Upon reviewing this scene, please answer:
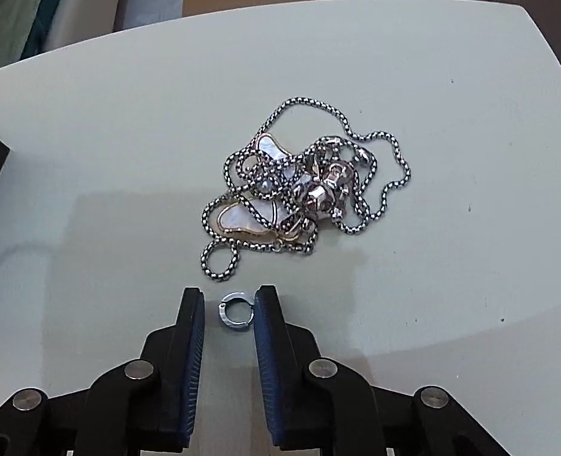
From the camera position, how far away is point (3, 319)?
12.4 cm

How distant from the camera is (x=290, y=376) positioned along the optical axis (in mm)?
75

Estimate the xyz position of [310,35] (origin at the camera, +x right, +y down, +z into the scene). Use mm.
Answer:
(17, -94, 164)

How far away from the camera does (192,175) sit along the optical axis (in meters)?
0.14

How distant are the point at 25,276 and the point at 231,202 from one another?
0.10 metres

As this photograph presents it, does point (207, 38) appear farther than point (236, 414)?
Yes

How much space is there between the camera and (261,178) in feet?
0.44

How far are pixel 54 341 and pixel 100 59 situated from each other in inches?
5.64

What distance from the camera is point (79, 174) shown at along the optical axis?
0.14 meters

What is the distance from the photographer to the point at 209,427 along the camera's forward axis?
116mm

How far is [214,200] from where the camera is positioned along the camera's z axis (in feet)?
0.46

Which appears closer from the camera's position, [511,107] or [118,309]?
[118,309]

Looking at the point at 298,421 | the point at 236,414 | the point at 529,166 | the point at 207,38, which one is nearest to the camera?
the point at 298,421

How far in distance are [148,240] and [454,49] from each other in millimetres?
175

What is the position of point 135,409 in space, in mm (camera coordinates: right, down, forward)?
(-29, 38, 65)

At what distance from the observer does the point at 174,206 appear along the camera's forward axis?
14.0 cm

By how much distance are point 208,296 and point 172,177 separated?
0.166 feet
